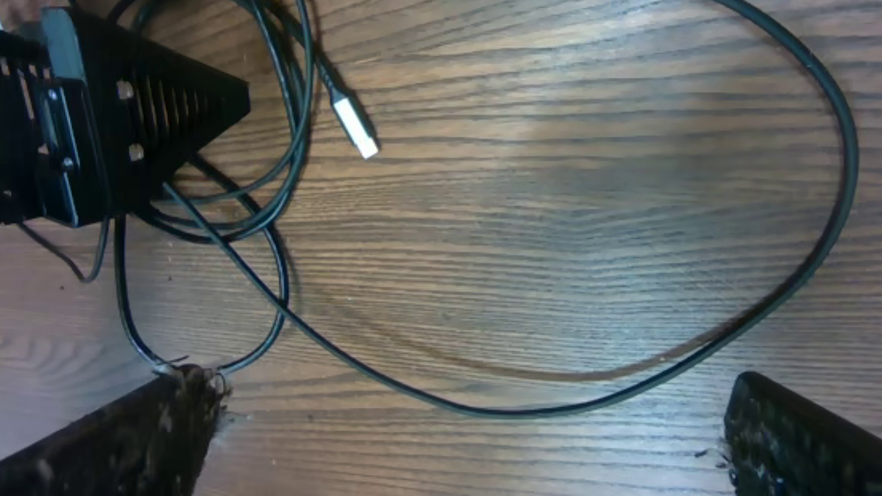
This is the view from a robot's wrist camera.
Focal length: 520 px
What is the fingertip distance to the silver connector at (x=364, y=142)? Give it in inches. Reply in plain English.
Distance from the fingertips to the silver connector at (x=364, y=142): 6.5 in.
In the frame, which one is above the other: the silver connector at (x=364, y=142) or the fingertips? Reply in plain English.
The silver connector at (x=364, y=142) appears above the fingertips in the frame.
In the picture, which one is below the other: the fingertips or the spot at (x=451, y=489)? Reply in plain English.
In the picture, the spot at (x=451, y=489) is below the fingertips.
